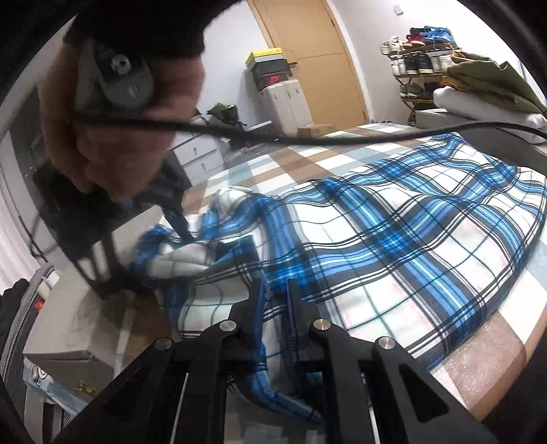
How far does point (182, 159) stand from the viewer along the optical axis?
1.561 metres

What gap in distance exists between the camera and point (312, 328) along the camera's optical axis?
0.084 m

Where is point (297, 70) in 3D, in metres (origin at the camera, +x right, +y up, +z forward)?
(0.246, 1.689, 1.708)

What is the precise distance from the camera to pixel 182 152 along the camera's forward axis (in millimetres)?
1536

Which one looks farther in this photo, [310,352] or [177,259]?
[177,259]

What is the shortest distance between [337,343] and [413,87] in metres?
1.986

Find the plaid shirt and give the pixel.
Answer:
(393, 239)

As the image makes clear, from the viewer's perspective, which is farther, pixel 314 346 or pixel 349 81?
pixel 349 81

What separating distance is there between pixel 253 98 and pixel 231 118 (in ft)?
1.106

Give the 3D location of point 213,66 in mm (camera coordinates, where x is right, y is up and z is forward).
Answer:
(-570, 1589, 1493)

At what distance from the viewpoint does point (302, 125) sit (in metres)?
1.620

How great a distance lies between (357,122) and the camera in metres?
2.129

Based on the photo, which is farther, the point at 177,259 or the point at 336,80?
the point at 336,80

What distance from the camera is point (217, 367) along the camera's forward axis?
61mm

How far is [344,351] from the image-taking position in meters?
0.068

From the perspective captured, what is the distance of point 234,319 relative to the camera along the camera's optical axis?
94 mm

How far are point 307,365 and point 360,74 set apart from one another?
2802 mm

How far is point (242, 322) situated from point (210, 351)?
2.5 cm
